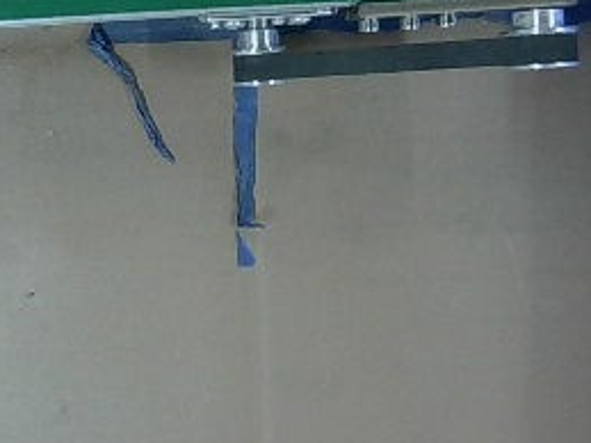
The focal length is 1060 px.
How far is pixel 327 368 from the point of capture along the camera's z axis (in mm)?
469

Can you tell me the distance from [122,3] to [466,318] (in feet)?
0.69

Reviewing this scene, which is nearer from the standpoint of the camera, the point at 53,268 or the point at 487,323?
the point at 53,268

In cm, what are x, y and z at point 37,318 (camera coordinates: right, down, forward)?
(-11.0, 4.2, 44.9)

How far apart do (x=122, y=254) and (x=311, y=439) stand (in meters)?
0.12

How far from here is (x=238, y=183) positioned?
17.83 inches

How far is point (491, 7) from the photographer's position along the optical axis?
381 millimetres

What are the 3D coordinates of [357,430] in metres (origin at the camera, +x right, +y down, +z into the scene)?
(0.026, 0.090, 0.475)

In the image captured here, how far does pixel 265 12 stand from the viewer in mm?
374

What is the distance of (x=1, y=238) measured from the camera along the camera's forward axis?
44.2 centimetres

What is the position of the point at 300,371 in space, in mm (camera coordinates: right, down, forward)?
(1, 64, 468)

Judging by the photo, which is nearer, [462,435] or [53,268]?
[53,268]

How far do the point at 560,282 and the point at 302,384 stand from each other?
0.12m

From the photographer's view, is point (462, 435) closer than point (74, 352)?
No

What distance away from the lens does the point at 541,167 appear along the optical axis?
0.47 meters

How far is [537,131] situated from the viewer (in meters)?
0.47

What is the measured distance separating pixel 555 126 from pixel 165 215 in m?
0.17

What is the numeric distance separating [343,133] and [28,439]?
0.19 metres

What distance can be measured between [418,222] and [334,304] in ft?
0.17

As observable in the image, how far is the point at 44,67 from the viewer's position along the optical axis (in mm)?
434

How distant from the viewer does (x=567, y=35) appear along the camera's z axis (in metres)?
0.39
